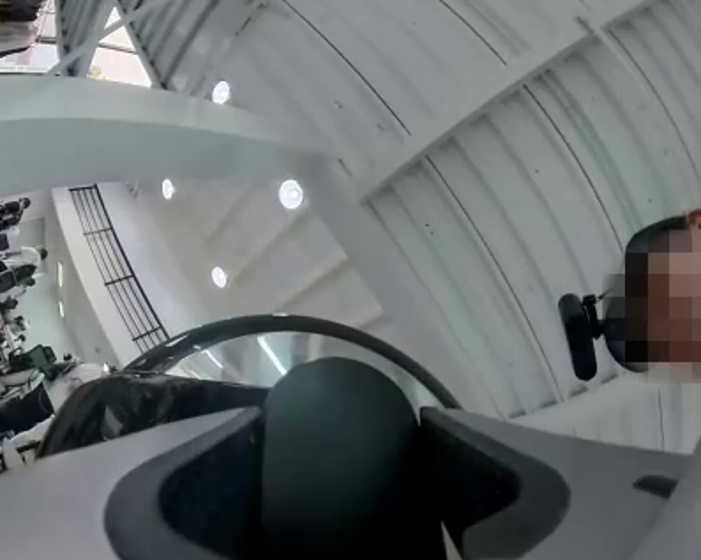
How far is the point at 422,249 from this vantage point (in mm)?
1677

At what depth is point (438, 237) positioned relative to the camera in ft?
5.300

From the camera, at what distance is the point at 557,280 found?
1393 millimetres

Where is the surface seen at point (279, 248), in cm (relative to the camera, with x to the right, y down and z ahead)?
(-164.8, -74.8, 607.2)

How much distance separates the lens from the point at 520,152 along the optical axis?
4.253ft

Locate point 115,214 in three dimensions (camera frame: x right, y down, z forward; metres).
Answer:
(-5.818, -1.651, 5.200)

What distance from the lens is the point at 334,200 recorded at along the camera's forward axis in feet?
5.142

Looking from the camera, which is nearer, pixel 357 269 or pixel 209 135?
pixel 209 135

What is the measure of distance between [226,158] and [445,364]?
1.618 m

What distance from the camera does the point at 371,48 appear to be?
1.428m

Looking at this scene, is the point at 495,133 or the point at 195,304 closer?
the point at 495,133

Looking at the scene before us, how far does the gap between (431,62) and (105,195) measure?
776.5 cm

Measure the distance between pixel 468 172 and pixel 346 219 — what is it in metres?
0.777

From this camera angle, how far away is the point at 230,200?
6.088 m

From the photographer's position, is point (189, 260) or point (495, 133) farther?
point (189, 260)

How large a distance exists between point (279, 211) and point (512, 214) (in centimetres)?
520.4

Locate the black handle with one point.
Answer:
(341, 523)

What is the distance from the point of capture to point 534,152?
1264 mm
